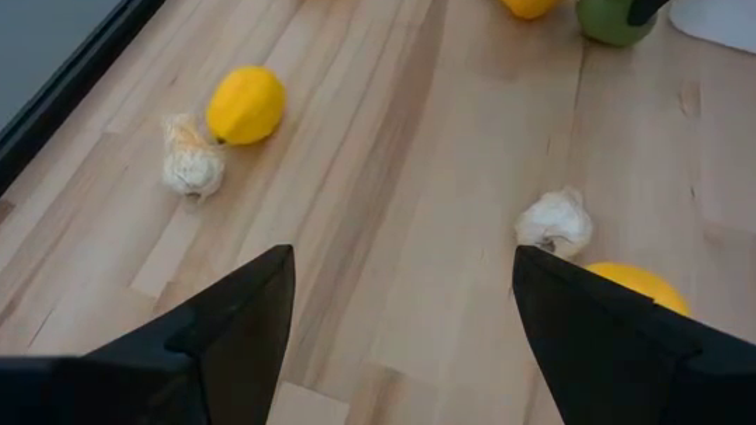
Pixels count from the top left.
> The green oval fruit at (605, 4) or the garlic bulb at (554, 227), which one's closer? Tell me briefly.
The nearer one is the garlic bulb.
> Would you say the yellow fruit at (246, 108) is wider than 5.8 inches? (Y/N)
N
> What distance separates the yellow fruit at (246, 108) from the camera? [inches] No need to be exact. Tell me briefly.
The depth is 12 inches.
